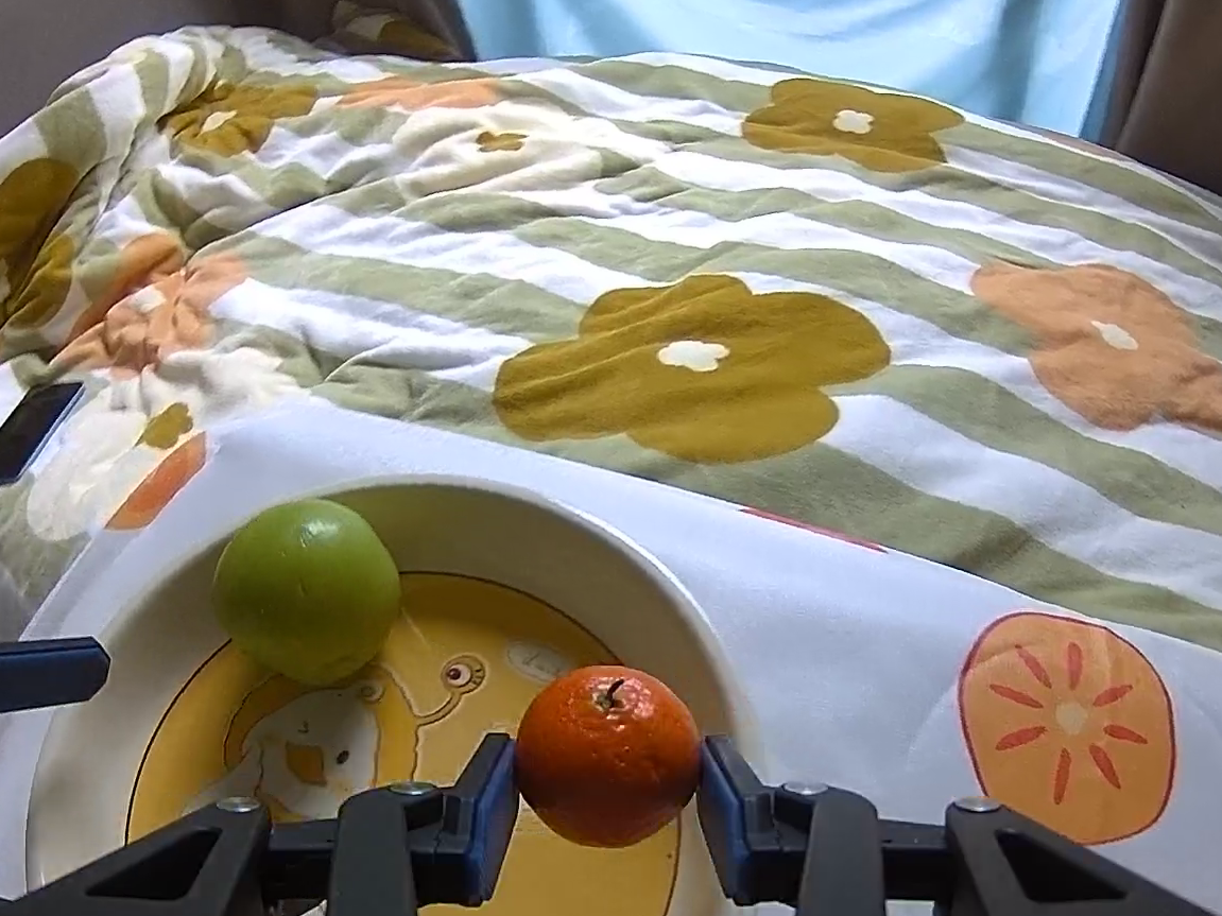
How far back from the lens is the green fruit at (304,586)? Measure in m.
Close to 0.195 meters.
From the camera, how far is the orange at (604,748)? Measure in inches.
Roughly 4.9 inches.
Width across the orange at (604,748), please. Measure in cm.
It's about 3.0 centimeters across.
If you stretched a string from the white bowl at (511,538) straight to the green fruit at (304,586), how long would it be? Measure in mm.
Somewhere around 63 millimeters.
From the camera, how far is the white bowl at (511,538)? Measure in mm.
About 230 millimeters.
